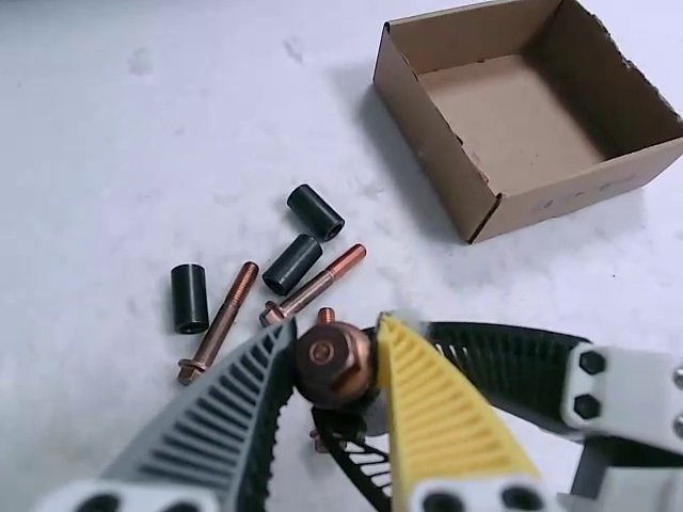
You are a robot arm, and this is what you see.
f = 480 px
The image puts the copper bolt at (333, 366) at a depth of 12 cm.
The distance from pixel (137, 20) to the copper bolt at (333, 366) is 34 cm.
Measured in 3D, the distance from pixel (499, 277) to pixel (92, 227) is 24 cm.
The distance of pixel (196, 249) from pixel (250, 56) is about 16 cm.
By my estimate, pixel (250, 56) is 35 cm from the camera.
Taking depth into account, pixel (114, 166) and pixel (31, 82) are 9 cm apart.
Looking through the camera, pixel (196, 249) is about 28 cm away.
